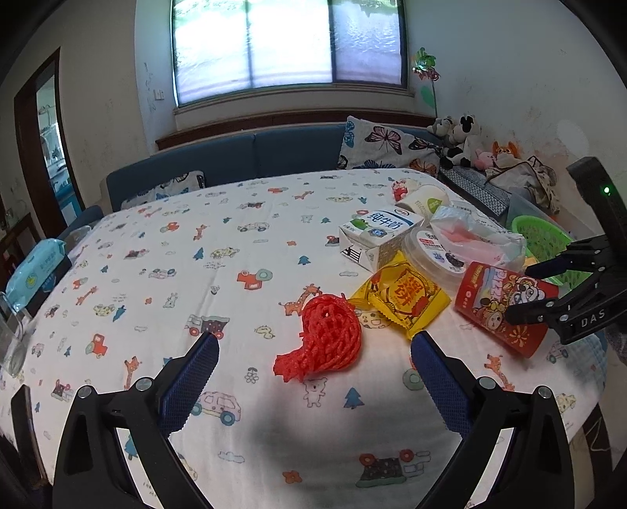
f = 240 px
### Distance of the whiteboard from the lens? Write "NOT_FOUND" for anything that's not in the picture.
NOT_FOUND

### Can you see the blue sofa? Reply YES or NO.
YES.

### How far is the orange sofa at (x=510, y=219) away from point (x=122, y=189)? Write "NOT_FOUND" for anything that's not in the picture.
NOT_FOUND

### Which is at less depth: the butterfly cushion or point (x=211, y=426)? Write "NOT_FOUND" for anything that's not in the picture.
Point (x=211, y=426).

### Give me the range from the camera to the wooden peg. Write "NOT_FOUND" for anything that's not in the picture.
NOT_FOUND

